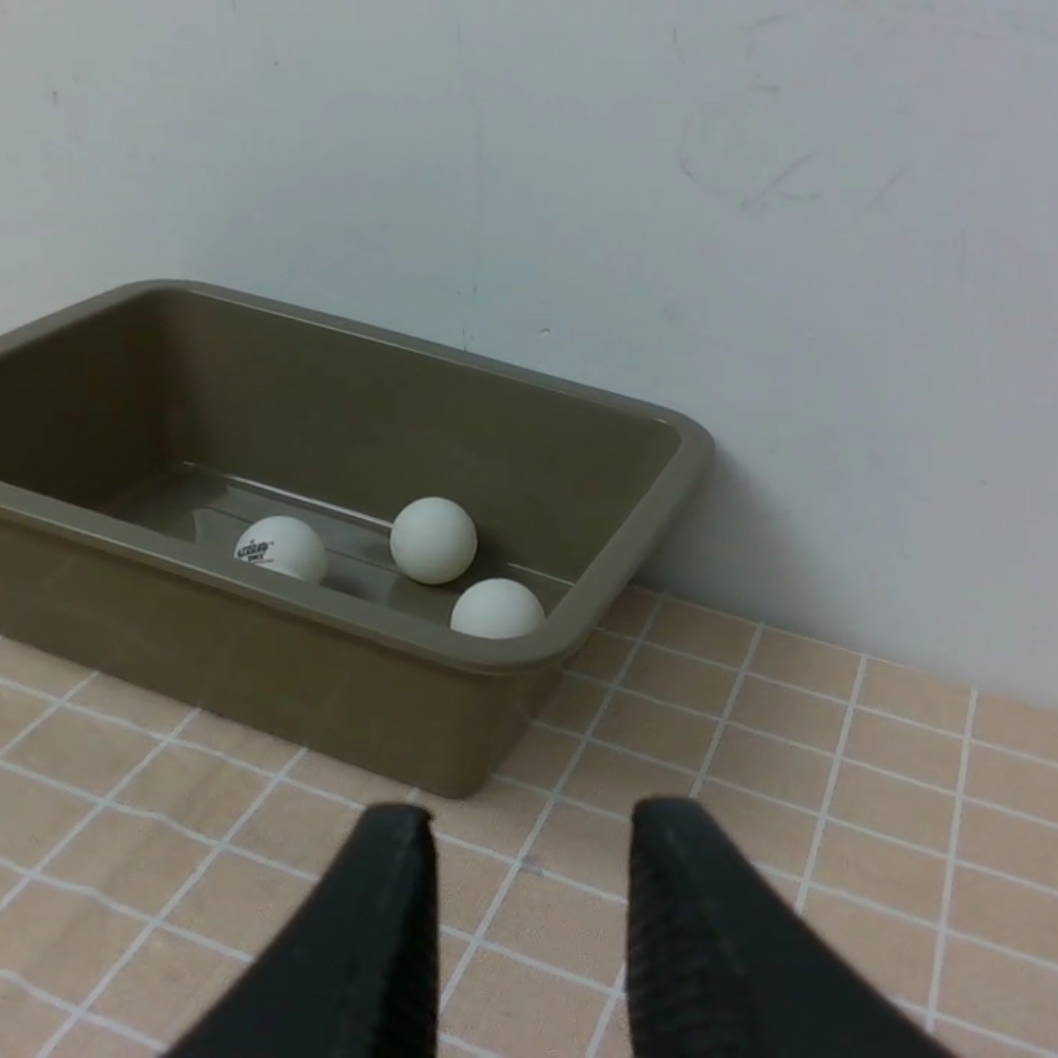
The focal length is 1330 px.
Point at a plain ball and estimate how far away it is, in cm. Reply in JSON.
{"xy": [278, 541], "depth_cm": 56.7}
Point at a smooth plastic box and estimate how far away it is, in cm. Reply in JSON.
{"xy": [193, 409], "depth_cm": 68.1}
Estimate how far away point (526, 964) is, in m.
0.43
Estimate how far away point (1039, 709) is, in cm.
59.0
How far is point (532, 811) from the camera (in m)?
0.49
